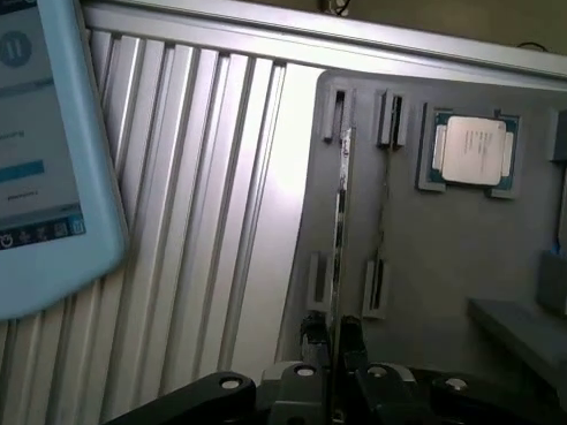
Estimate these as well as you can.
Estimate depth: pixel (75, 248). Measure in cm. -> 29.0 cm.
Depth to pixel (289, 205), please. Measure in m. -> 0.315 m.
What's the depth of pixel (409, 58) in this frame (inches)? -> 12.3 in.
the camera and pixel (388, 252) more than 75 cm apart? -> No.
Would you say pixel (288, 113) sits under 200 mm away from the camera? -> No.
